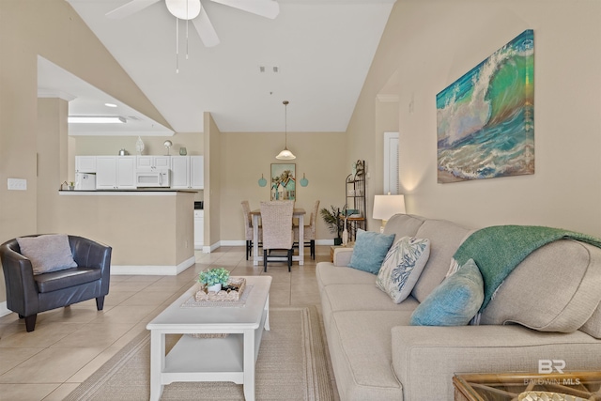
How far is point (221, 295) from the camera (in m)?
1.973
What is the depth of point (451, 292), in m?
1.172
